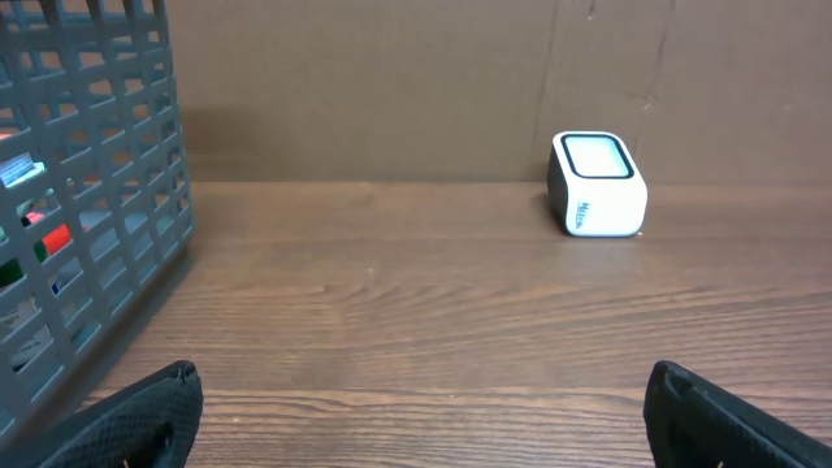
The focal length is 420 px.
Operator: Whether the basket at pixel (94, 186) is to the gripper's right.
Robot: No
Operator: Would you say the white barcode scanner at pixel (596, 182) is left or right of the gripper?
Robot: right
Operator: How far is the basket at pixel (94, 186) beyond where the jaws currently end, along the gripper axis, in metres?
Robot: 0.178
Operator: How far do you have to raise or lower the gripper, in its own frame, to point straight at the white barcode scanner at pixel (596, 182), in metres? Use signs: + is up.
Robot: -0.081
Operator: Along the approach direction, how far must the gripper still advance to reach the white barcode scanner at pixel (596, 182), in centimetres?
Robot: 37.5
